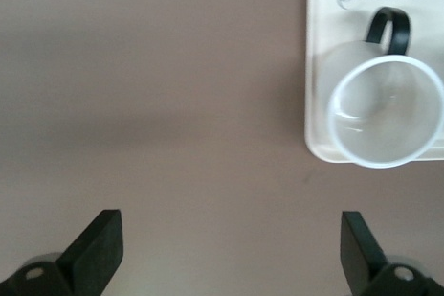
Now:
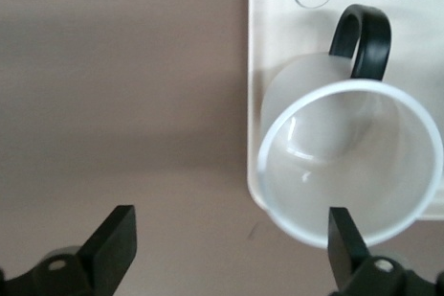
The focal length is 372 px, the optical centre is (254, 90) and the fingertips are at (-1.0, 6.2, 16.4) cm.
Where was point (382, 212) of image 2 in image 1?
[405, 147]
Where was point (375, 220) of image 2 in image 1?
[401, 152]
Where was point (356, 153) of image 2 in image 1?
[385, 111]
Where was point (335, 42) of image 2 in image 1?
[368, 32]
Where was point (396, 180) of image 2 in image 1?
[415, 125]
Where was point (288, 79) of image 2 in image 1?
[338, 60]
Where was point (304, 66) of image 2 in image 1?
[349, 50]
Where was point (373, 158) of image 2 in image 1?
[398, 113]
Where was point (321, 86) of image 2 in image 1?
[365, 62]
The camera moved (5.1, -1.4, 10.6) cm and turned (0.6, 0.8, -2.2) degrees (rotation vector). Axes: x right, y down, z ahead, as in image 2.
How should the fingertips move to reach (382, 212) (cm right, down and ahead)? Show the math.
In image 1: (405, 147)
Lens distortion: small
Corrected for the turn = (405, 147) rotated by (-0.6, -0.8, 2.2) degrees = (397, 156)
Shift in y = 156 - 212 = -56 px
Pixels from centre = 156 - 90 = 66 px
Depth = (focal length * move down - pixels from centre * move ahead) / shift = (372 * (-1.4) - 66 * 10.6) / (-56) = (-520.8 - 699.6) / (-56) = -1220.4 / (-56) = 21.8 cm
Right of the camera = (x - centre x) * depth / focal length = (382 - 254) * 21.8 / 372 = 7.5 cm
Down from the camera = (y - centre y) * depth / focal length = (212 - 90) * 21.8 / 372 = 7.1 cm
From the fingertips = (right, down, depth) - fingertips = (7.5, 7.1, 21.8) - (-1.0, 6.2, 16.4) = (8.5, 0.9, 5.4) cm
Between the fingers? no
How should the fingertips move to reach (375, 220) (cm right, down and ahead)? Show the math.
In image 1: (401, 152)
Lens distortion: small
Corrected for the turn = (401, 152) rotated by (-0.6, -0.8, 2.2) degrees = (393, 161)
Shift in y = 161 - 220 = -59 px
Pixels from centre = 161 - 90 = 71 px
Depth = (focal length * move down - pixels from centre * move ahead) / shift = (372 * (-1.4) - 71 * 10.6) / (-59) = (-520.8 - 752.6) / (-59) = -1273.4 / (-59) = 21.6 cm
Right of the camera = (x - centre x) * depth / focal length = (375 - 254) * 21.6 / 372 = 7.0 cm
Down from the camera = (y - centre y) * depth / focal length = (220 - 90) * 21.6 / 372 = 7.5 cm
From the fingertips = (right, down, depth) - fingertips = (7.0, 7.5, 21.6) - (-1.0, 6.2, 16.4) = (8.0, 1.3, 5.2) cm
Between the fingers? no
